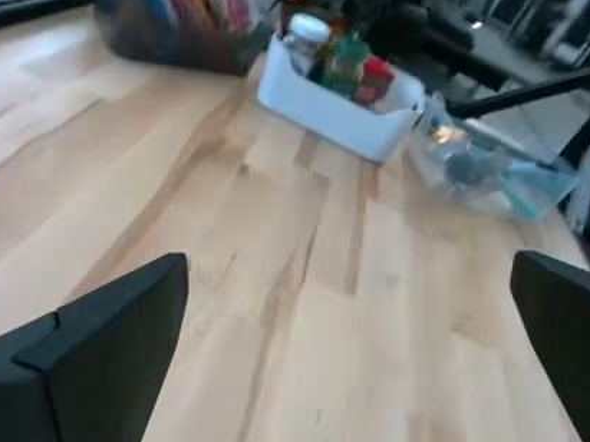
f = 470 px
Along the approach vector, what's the offset from the TCP to the green seasoning can seen at (x=340, y=59)?
441mm

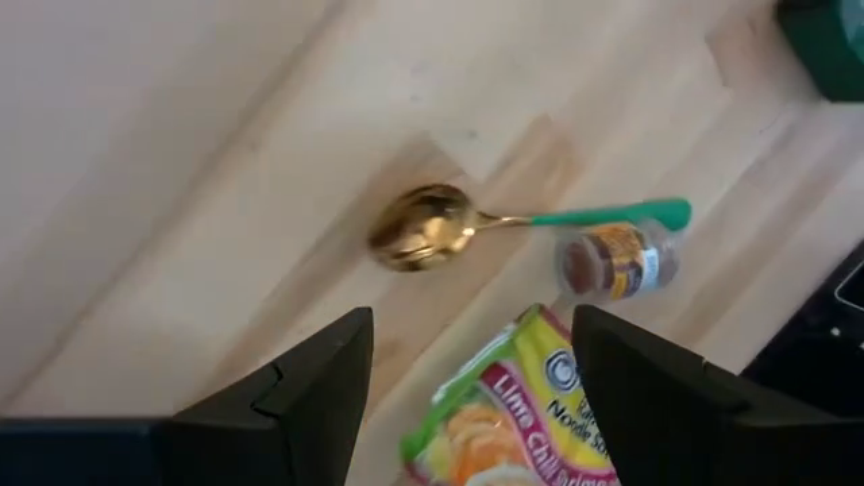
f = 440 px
Along the approach vector, what's the offset from the TCP to the green handle seen at (x=614, y=215)?
148mm

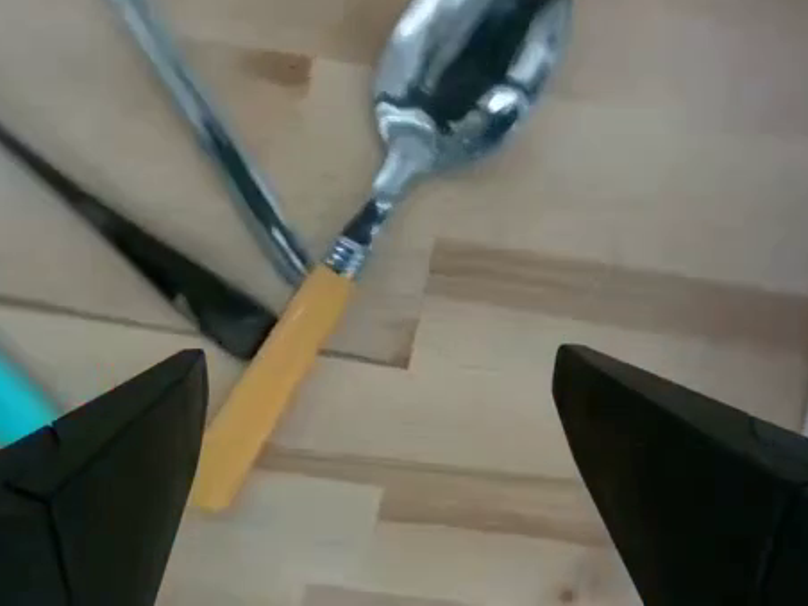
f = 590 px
Along the approach vector, what's the offset from the TCP to the orange-handled spoon seen at (x=310, y=322)?
63mm

